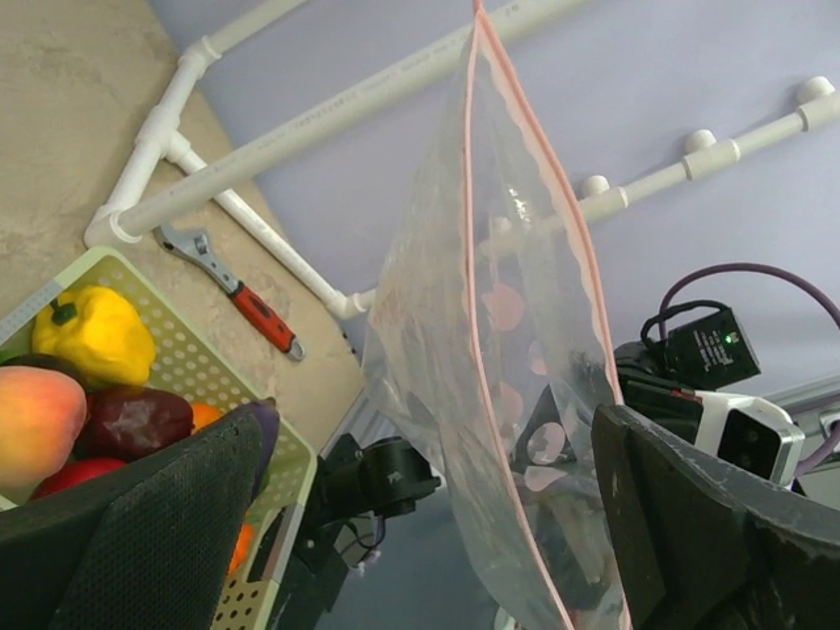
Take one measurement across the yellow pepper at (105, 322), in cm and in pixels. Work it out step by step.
True size ~ 6.6 cm
Edge pixels: (80, 369), (121, 296)
Apparent size = sqrt((121 - 80)**2 + (369 - 296)**2) = 84 px
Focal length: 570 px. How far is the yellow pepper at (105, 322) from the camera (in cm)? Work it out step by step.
Distance from the camera = focal length * true size / apparent size = 570 * 6.6 / 84 = 44.8 cm
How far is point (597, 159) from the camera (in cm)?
79.6
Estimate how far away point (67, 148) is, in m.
0.560
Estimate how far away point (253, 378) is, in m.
0.684
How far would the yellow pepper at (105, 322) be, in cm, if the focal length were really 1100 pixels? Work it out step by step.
Distance from the camera = focal length * true size / apparent size = 1100 * 6.6 / 84 = 86.4 cm
